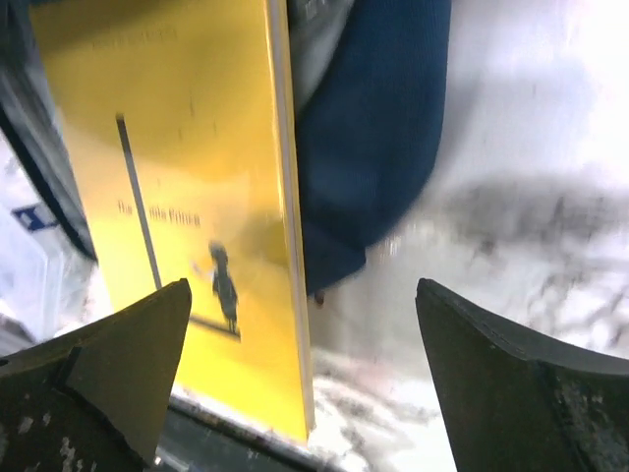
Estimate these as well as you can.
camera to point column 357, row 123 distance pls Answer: It's about 14.6 cm away.
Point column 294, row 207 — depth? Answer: It's roughly 15.2 cm from the lens.
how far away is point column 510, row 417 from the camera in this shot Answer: Its depth is about 7.6 cm.
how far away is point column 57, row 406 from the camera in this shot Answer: 7.3 cm, roughly.
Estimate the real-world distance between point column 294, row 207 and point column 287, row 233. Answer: Estimated: 1.1 cm.
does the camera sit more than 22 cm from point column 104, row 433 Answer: No.
